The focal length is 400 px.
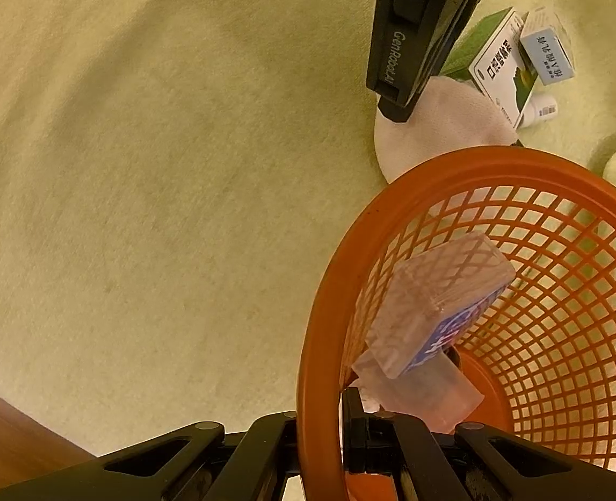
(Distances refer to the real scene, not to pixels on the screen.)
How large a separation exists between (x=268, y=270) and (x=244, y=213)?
0.119 feet

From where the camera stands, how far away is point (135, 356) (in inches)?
8.59

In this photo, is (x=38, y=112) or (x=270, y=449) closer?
(x=270, y=449)

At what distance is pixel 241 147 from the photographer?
0.709 ft

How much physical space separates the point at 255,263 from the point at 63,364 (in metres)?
0.135

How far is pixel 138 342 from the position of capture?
217 millimetres

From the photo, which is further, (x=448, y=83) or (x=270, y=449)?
(x=448, y=83)

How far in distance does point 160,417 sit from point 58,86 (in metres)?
0.208

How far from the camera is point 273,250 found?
0.232 meters

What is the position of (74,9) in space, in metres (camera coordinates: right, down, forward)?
(-0.131, -0.138, 0.168)

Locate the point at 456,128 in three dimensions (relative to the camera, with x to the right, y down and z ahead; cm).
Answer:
(7.9, -6.8, 20.2)

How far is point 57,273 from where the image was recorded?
195mm

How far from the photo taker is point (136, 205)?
0.667ft

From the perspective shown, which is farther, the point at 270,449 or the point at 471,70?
the point at 471,70

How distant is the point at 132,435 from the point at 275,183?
18.6cm

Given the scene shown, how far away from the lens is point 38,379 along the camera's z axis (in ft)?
0.665

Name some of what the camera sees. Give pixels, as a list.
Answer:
- clear plastic case [436,315]

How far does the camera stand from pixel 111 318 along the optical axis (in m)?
0.210
